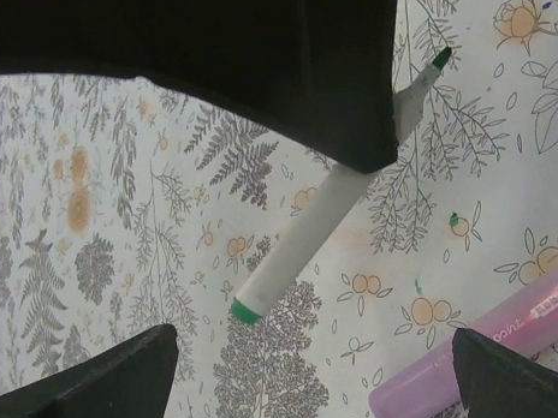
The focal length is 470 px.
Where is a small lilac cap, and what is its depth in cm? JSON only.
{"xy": [422, 389], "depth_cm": 20.3}
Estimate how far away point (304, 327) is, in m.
0.26
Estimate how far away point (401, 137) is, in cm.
14.6
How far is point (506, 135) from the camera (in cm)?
20.2
